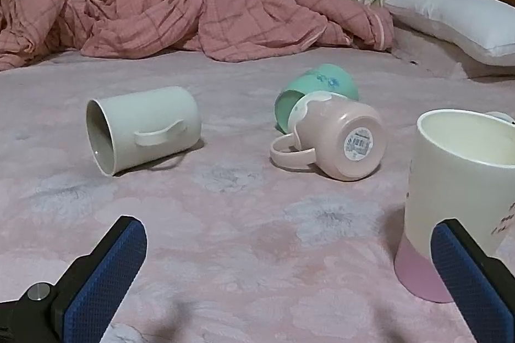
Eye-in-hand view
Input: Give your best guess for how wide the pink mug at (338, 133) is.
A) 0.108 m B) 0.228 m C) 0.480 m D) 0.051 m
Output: A)
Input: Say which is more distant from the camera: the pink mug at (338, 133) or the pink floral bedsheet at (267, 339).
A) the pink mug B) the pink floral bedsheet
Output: A)
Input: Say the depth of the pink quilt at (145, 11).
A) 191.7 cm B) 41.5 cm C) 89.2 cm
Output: C)
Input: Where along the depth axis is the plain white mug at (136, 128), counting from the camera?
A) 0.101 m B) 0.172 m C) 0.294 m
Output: C)
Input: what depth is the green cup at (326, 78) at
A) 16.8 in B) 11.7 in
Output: A)
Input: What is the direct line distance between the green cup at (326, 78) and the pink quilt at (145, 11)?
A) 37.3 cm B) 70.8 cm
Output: B)
